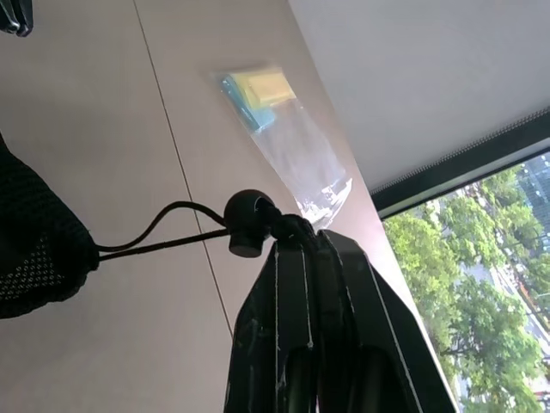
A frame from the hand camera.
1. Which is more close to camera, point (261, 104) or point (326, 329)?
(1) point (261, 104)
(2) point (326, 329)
(2)
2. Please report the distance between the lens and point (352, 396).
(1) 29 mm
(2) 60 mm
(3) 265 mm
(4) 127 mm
(2)
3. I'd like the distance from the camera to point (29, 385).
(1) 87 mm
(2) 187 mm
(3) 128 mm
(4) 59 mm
(2)
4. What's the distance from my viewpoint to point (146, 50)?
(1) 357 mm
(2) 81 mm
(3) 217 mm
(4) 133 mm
(1)
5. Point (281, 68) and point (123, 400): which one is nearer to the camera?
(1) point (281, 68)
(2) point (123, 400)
(2)
